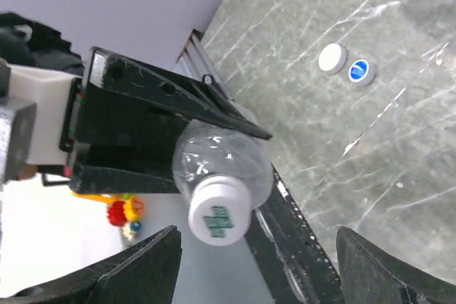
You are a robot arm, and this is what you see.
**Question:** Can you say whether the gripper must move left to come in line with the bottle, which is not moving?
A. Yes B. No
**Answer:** A.

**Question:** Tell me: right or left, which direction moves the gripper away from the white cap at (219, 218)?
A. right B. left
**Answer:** A.

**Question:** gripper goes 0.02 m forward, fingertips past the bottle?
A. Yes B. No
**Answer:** B.

